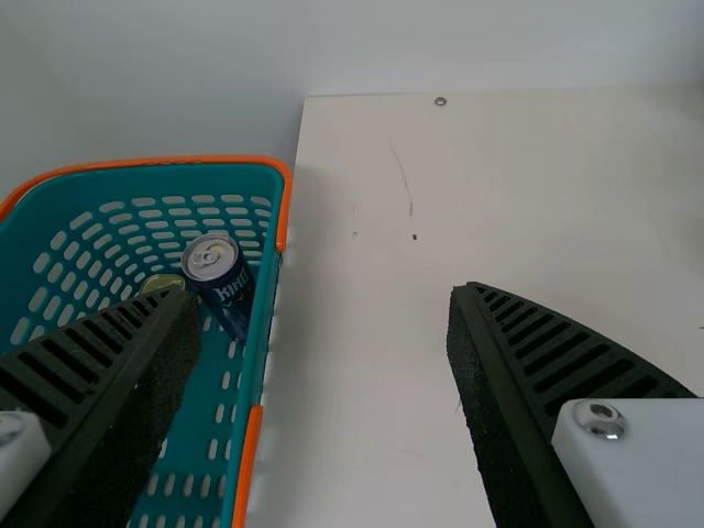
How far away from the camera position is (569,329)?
0.092 m

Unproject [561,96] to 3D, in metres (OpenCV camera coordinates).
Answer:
(0.254, -0.196, 0.516)

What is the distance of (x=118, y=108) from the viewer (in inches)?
22.36

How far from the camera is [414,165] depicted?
47.0cm

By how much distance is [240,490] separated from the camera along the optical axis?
9.70 inches

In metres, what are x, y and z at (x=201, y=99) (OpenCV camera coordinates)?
(-0.195, -0.205, 0.553)

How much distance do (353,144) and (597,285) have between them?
29.0 cm

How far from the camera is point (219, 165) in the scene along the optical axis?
1.430ft

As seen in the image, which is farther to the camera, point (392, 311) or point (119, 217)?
point (119, 217)

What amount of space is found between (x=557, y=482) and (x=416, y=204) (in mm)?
388

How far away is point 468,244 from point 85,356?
0.365 meters

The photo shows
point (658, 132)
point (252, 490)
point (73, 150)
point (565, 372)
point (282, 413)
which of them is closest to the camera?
point (565, 372)

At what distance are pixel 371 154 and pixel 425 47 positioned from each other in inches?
5.48

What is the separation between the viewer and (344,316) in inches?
14.84

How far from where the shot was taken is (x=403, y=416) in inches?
12.91

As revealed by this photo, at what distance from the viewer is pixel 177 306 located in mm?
108

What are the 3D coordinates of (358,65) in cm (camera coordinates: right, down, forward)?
(0.7, -22.9, 51.0)

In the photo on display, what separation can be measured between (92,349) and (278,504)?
263 millimetres

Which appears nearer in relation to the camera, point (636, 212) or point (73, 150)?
point (636, 212)

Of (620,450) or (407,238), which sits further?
(407,238)

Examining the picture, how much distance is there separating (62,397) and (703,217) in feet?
1.698

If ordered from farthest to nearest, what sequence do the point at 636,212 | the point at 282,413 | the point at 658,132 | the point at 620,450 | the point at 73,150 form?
the point at 73,150 → the point at 658,132 → the point at 636,212 → the point at 282,413 → the point at 620,450

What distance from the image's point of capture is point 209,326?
53.6cm
